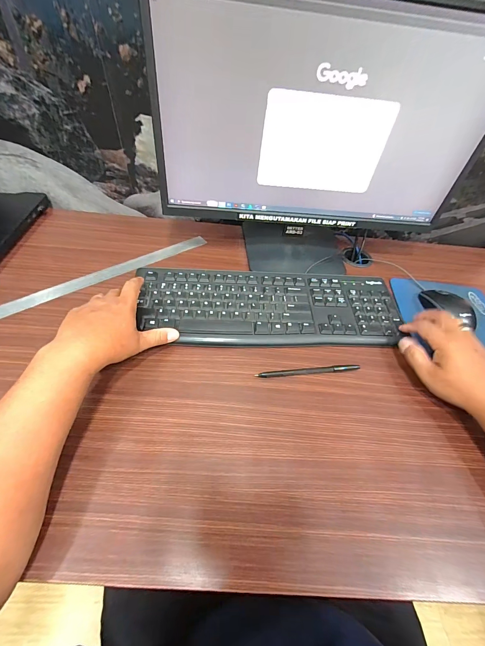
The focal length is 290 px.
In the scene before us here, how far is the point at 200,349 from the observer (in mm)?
423

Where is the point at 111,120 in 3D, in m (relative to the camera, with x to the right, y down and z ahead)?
(-0.236, -0.364, 0.521)

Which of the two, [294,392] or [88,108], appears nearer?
[294,392]

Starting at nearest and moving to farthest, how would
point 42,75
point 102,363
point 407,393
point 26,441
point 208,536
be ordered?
1. point 26,441
2. point 208,536
3. point 102,363
4. point 407,393
5. point 42,75

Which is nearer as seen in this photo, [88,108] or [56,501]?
[56,501]

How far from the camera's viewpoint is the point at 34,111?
0.512m

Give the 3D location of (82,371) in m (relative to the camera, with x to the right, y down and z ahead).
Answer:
(-0.166, 0.050, 0.300)

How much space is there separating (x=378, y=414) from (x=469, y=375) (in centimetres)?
11.7

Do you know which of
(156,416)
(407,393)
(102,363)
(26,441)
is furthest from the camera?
(407,393)

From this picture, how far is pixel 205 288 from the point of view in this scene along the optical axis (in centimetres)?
47.4

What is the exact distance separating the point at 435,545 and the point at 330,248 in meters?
0.481

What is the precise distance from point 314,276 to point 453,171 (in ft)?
0.915

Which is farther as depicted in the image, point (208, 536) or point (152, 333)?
point (152, 333)

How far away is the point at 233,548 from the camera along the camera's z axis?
27.8 centimetres

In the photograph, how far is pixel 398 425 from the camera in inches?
14.66

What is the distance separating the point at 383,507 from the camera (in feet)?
1.008

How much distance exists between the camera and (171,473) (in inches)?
12.45

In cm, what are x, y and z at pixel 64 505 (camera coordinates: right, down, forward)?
(-17.8, 18.2, 28.9)

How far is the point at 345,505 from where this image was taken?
30.6 cm

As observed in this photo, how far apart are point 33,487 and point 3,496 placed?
2.2 centimetres

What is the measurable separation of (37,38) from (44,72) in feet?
0.140

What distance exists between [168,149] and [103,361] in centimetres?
32.5

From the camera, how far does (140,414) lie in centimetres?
35.6
